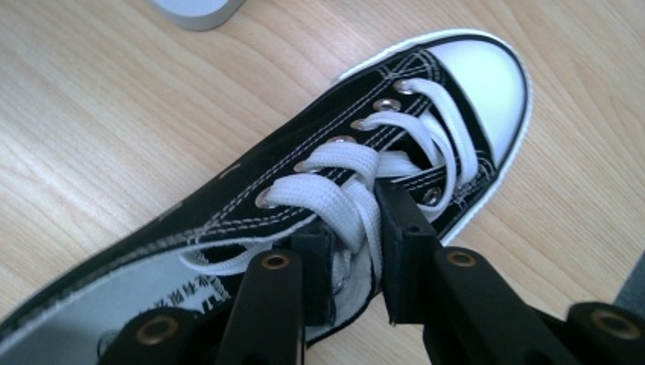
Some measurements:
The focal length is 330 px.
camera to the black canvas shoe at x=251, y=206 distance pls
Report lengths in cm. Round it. 9cm
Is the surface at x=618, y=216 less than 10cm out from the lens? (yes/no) no
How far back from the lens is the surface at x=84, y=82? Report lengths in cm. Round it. 16cm
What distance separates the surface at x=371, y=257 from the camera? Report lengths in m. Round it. 0.09m
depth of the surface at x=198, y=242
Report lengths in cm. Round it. 8cm
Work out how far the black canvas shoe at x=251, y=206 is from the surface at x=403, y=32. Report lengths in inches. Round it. 6in
